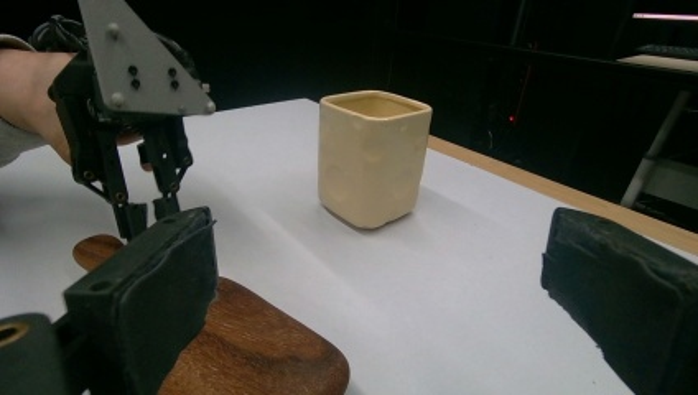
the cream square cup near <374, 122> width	9.7 cm.
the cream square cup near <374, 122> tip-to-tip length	13.7 cm.
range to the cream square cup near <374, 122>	27.9 cm.
